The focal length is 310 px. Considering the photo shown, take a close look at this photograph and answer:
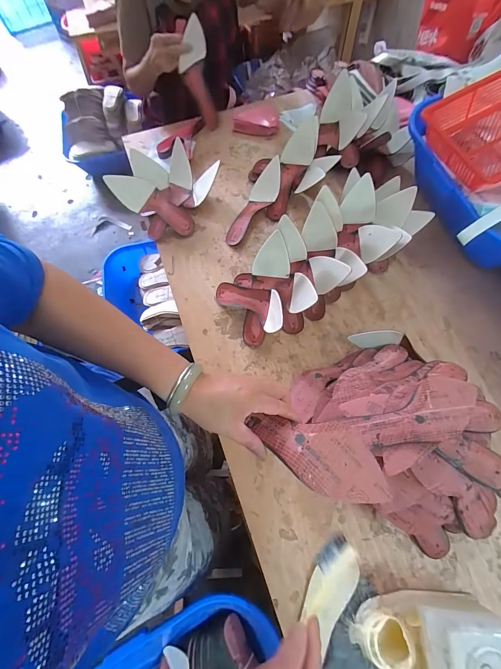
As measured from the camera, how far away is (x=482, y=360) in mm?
701

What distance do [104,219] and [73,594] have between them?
2016mm

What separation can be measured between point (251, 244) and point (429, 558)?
0.769 metres

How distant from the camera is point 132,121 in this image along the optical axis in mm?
1839

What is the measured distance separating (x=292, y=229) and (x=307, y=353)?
275mm

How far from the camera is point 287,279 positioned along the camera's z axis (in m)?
0.696

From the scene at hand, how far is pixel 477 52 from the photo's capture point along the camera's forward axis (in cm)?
103.8

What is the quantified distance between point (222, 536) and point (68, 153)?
2.194 metres

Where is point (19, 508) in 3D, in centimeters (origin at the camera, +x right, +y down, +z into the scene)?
(-12.8, 9.7, 17.2)

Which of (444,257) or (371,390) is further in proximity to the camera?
(444,257)

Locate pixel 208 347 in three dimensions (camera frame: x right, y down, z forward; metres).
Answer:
(-0.097, 0.031, 0.721)

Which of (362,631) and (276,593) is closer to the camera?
(362,631)

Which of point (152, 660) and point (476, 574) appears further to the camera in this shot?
point (152, 660)

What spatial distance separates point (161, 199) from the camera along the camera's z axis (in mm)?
838

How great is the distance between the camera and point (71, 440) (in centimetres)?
20.9

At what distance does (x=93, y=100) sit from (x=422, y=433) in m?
2.322

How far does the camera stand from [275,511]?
58.4 cm

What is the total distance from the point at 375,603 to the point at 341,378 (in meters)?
0.369

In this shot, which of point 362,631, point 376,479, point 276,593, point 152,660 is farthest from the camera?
point 152,660

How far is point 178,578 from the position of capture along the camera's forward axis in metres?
0.510

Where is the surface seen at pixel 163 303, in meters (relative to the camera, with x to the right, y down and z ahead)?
(-0.392, -0.141, 1.386)

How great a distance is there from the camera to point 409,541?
22.06 inches

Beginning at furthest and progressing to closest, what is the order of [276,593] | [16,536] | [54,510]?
[276,593], [54,510], [16,536]
